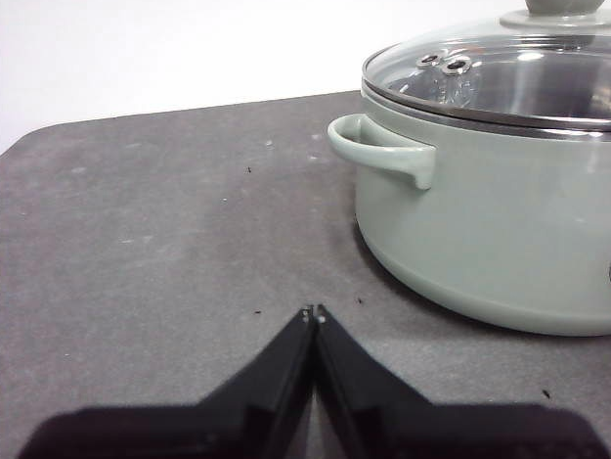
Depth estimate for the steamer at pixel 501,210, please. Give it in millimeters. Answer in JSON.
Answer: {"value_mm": 221}
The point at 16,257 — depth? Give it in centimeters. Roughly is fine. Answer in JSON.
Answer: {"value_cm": 39}
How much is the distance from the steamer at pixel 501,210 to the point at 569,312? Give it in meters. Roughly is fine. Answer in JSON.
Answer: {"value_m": 0.07}
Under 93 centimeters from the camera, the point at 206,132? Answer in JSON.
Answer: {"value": true}
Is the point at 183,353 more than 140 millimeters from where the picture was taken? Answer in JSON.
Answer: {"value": true}
